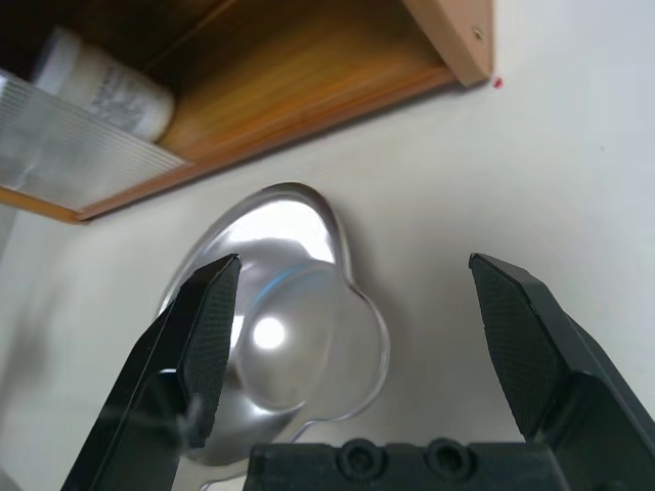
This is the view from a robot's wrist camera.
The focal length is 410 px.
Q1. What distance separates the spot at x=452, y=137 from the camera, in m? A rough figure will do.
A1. around 0.18 metres

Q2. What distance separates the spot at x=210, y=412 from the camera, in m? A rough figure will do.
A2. around 0.08 metres

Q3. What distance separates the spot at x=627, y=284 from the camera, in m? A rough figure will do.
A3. around 0.12 metres

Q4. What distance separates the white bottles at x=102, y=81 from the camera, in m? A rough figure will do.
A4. around 0.28 metres

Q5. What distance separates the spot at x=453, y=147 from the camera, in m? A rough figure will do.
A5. around 0.17 metres

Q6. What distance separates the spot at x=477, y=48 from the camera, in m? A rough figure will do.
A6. around 0.16 metres

